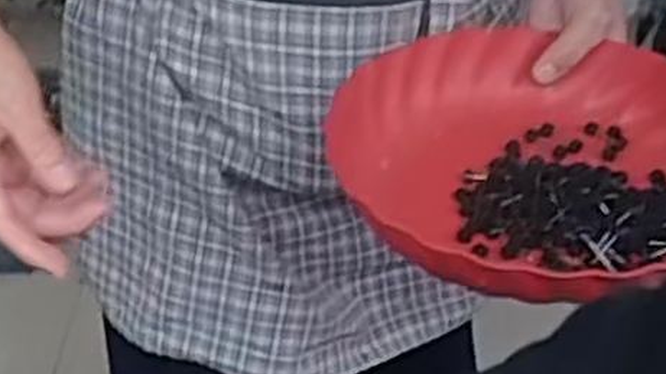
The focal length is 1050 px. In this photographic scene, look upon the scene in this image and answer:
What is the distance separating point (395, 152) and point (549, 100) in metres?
0.13

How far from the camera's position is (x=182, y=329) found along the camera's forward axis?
2.713 ft

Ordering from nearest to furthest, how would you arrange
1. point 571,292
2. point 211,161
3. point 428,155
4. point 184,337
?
point 571,292, point 428,155, point 211,161, point 184,337

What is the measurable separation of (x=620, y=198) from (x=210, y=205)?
0.29m

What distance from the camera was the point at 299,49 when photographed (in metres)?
0.71

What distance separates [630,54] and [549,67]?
0.175 ft

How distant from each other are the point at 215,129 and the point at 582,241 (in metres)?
0.27

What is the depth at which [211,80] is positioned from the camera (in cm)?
72.8

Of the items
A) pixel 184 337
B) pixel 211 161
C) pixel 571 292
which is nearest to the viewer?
pixel 571 292

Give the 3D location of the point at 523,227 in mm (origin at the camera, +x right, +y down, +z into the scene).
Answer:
(112, 24, 624)

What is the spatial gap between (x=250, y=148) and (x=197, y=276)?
0.12 metres

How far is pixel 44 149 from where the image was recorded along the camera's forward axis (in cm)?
56.5

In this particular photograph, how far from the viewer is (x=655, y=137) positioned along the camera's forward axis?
69.0cm

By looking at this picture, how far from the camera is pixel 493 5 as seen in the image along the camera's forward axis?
2.568 ft

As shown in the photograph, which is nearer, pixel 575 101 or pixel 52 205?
pixel 52 205

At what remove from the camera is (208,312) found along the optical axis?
81.2 cm

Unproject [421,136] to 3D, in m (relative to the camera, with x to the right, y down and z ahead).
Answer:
(0.057, -0.033, 0.687)

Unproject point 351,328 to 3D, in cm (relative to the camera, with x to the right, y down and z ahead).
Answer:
(1.6, 11.8, 88.0)

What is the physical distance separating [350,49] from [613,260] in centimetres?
23.1

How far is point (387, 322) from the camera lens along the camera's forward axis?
0.91m

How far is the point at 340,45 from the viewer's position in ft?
2.35

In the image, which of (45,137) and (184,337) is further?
(184,337)

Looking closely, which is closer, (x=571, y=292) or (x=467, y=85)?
(x=571, y=292)
